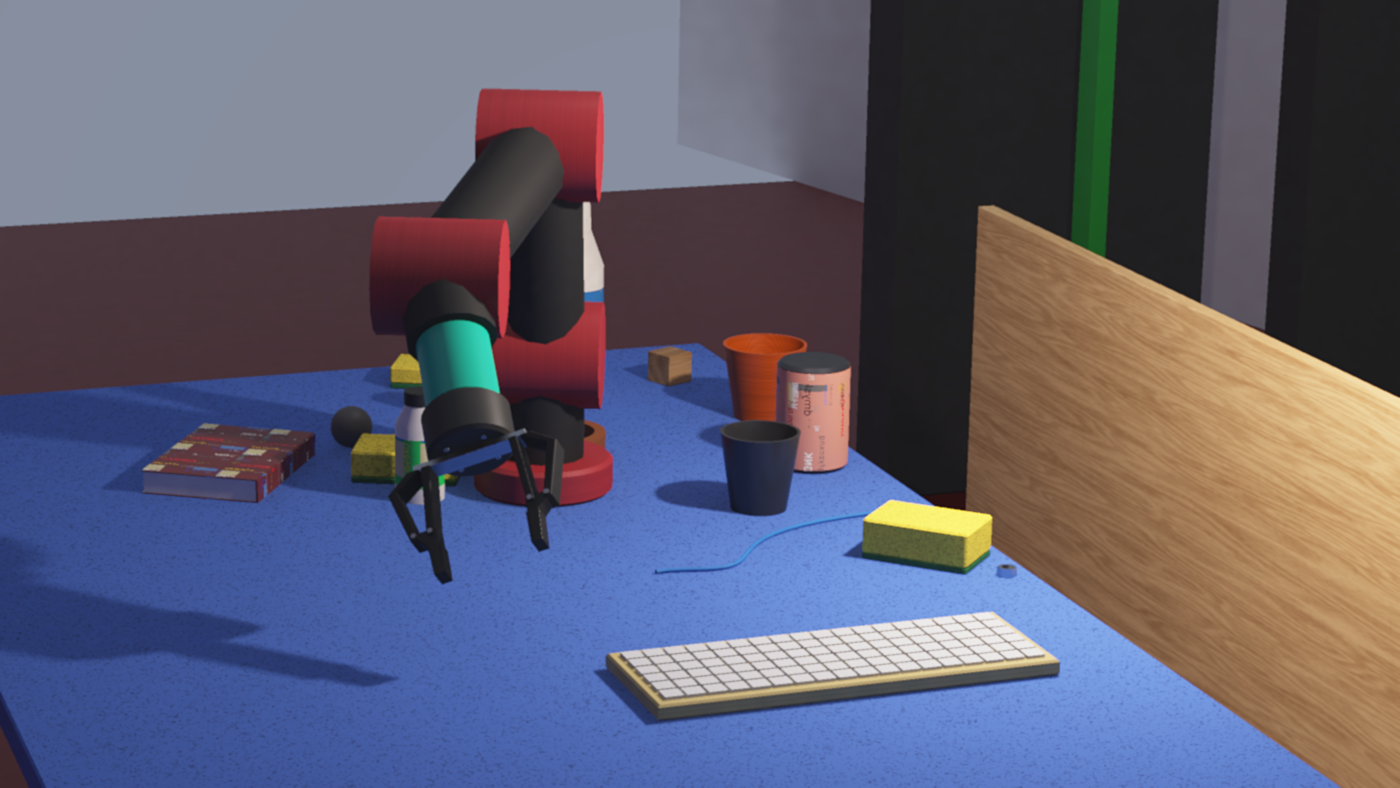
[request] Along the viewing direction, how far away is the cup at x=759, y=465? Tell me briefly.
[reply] Estimated at 10ft.
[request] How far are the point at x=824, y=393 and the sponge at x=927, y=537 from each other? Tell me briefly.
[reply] Around 1ft.
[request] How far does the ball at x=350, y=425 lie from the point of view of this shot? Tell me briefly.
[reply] Around 11ft.
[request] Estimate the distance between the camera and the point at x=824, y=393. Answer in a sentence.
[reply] I'd estimate 11ft.
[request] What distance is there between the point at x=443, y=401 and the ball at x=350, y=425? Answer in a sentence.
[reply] It's about 2ft.
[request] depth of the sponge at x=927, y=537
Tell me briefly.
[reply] About 10ft.
